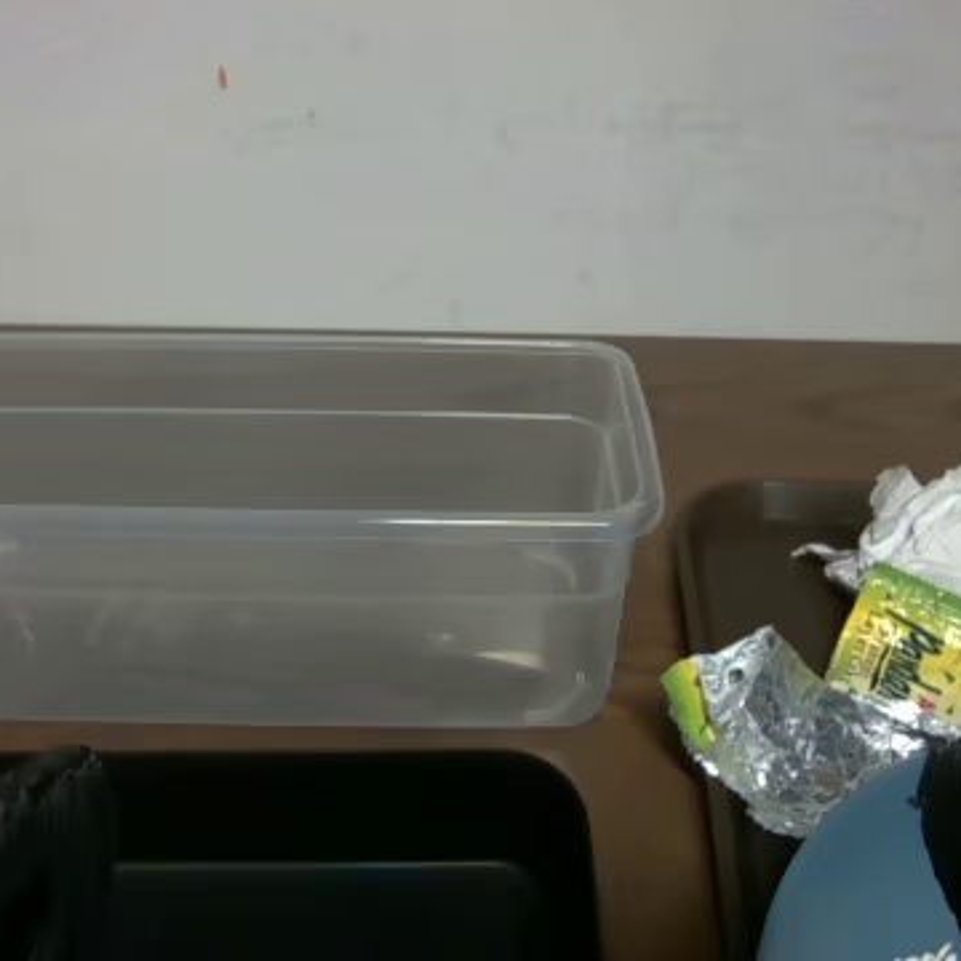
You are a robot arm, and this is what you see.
Is the part of the black tray at 302,855 lost if only the right half of the frame is kept?
Answer:
Yes
Turning the image 90 degrees clockwise, in which half would the black tray at 302,855 land, top or bottom?
Answer:
Top
